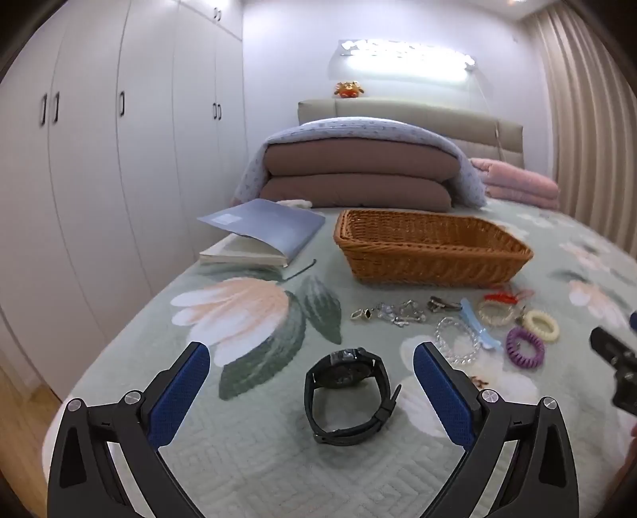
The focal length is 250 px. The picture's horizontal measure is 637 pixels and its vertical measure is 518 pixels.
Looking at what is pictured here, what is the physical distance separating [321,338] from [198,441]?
0.15 metres

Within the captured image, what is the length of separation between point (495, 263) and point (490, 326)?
0.09m

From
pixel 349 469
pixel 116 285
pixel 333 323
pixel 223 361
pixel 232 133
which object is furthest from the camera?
pixel 232 133

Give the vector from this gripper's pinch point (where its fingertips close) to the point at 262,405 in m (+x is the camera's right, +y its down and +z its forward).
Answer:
(-0.039, 0.068, 0.038)

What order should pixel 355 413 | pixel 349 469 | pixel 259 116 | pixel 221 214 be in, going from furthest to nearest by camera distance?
pixel 259 116, pixel 221 214, pixel 355 413, pixel 349 469

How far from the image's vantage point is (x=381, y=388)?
15.1cm

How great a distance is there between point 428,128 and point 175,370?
196.3cm

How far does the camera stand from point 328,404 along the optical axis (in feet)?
0.55

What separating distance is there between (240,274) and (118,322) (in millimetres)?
871

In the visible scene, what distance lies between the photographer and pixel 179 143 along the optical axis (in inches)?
43.10

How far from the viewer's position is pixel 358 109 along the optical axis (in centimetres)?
148.1

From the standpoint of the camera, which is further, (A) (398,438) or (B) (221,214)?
(B) (221,214)

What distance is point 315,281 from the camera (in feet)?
1.09

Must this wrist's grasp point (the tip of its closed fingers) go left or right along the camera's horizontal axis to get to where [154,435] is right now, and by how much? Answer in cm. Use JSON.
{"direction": "left", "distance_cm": 4.9}

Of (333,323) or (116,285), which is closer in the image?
(333,323)

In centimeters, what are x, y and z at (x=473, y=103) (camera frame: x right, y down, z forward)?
(134.1, -142.3, 136.5)

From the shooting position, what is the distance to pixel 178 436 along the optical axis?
0.439ft

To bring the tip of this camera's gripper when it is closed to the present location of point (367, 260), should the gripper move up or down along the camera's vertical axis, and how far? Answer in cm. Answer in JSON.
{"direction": "up", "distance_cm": 4.9}

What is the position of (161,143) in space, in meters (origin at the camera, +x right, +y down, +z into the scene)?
(-0.783, -0.664, 0.953)

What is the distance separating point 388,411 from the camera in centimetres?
13.3

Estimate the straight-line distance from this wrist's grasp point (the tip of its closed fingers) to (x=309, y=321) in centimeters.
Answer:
12.9

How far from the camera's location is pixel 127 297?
85.9 cm

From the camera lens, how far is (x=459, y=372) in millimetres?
78

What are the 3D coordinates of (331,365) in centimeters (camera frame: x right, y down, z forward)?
(1.2, 6.2, 15.8)

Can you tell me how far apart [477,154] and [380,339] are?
1.94 meters

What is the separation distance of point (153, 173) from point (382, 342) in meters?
1.25
